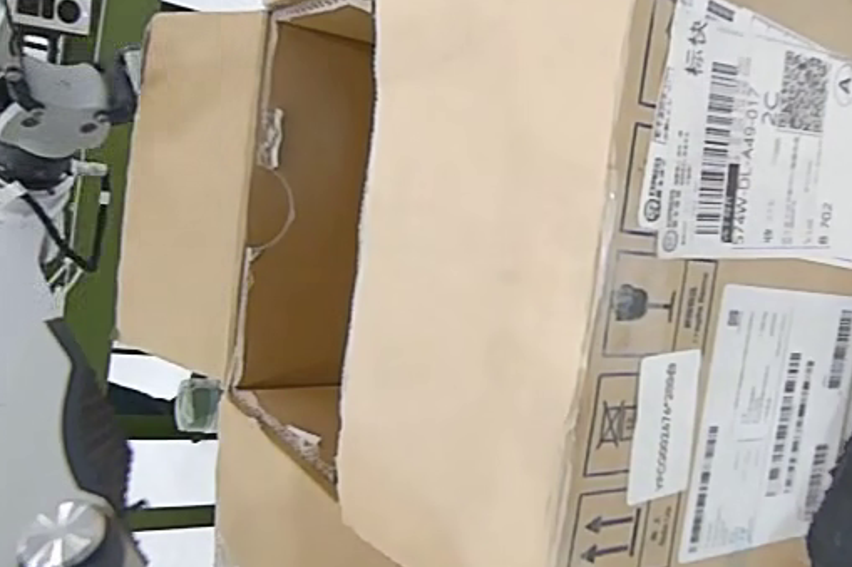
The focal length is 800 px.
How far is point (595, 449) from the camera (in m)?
0.245
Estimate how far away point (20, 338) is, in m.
0.576
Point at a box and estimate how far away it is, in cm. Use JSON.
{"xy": [568, 380], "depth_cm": 23.8}
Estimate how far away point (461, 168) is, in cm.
28.1
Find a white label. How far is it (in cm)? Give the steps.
Location: (784, 348)
Edges: (750, 547), (793, 291)
Span in pixels = √((793 − 750)² + (547 − 291)²) = 260 px
Actual span ≈ 9.9 cm
Depth = focal length × actual span ÷ span in pixels = 800 × 9.9 ÷ 260 = 30.5 cm
